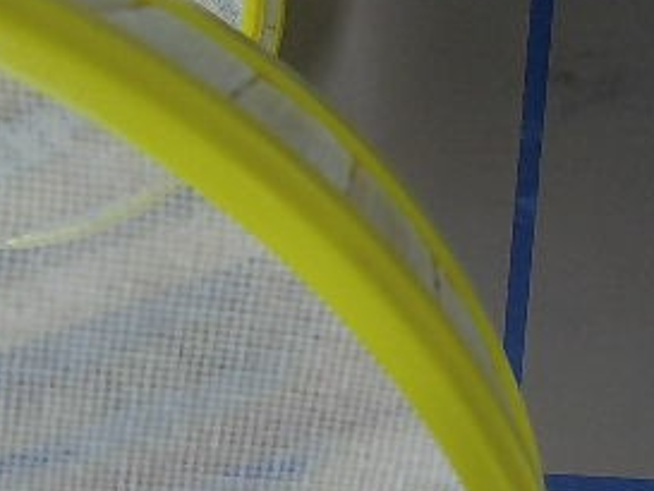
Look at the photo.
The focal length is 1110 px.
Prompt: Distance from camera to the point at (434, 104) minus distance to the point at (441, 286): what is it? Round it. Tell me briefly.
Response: Roughly 36 cm.

